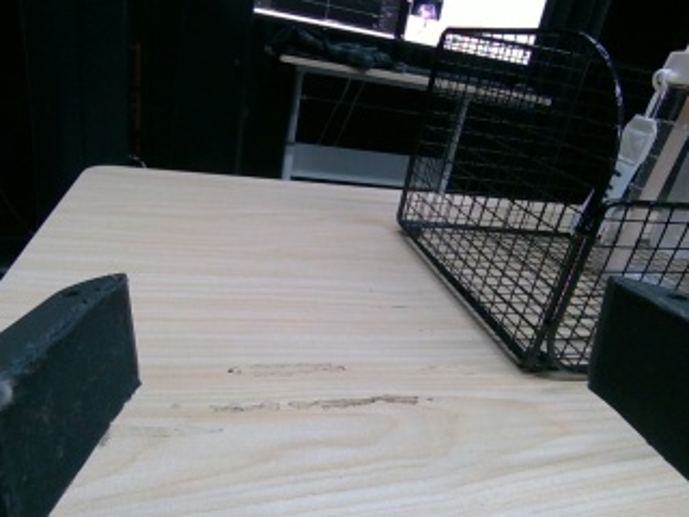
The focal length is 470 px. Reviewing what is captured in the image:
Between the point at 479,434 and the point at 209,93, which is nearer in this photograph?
the point at 479,434

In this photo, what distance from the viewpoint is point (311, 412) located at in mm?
202

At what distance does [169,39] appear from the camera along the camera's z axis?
1628mm

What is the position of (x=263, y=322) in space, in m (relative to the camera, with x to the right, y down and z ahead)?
(-0.045, 0.035, 0.257)

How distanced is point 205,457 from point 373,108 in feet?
6.905

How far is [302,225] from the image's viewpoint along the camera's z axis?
1.303ft

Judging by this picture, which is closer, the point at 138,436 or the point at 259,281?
the point at 138,436

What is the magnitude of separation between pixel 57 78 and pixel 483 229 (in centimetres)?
130.0

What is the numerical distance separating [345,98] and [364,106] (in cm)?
10.3

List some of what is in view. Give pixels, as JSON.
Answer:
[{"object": "basket", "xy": [511, 235]}]

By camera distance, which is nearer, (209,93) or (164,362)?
(164,362)

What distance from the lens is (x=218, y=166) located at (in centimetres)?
167.5

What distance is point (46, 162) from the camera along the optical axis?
4.261ft

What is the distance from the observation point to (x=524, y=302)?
332mm

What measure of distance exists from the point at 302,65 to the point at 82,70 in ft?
2.190

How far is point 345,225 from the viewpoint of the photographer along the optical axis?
1.361 ft

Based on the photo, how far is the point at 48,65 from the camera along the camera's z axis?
1206mm

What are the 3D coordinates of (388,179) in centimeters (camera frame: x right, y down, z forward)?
(19.2, -34.7, 207.8)
